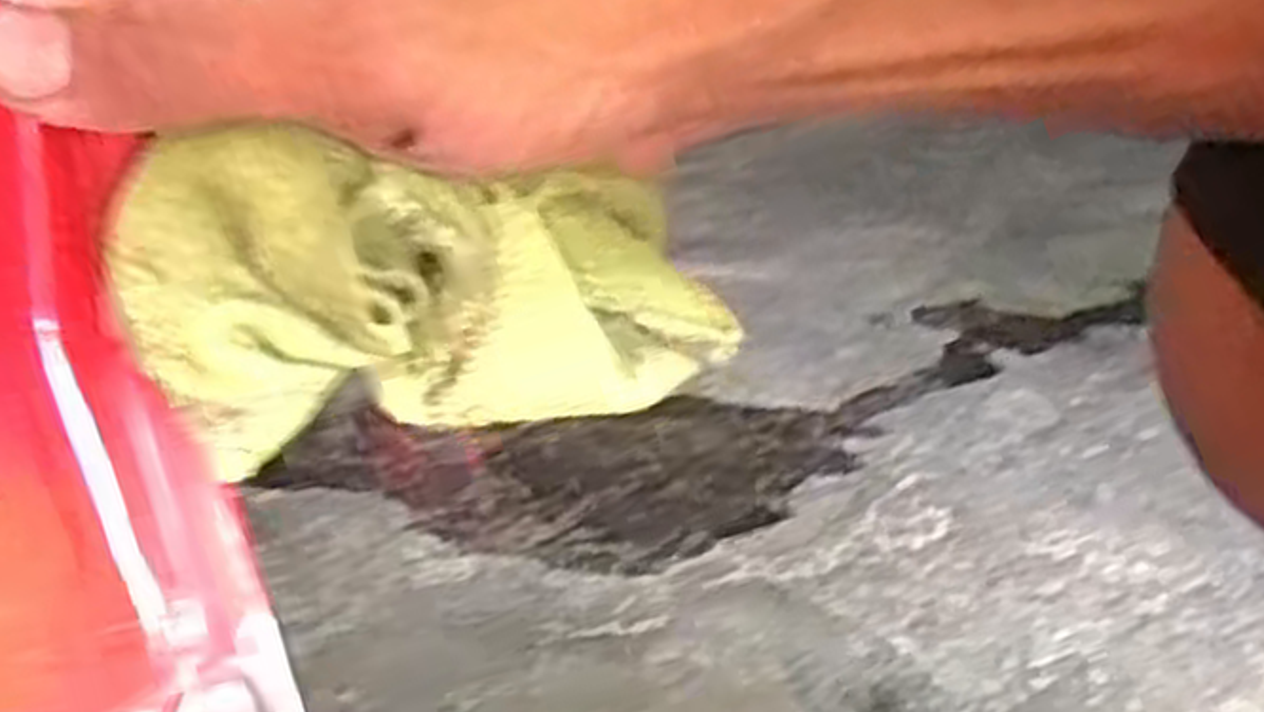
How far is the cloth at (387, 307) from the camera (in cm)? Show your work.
Endpoints: (115, 319), (667, 223)
Real span ≈ 11.0 cm
Span in pixels = sqrt((667 - 115)^2 + (319 - 223)^2) = 560 px
Focal length ≈ 1470 px
Distance from the camera = focal length * real span / span in pixels = 1470 * 11.0 / 560 = 28.9 cm
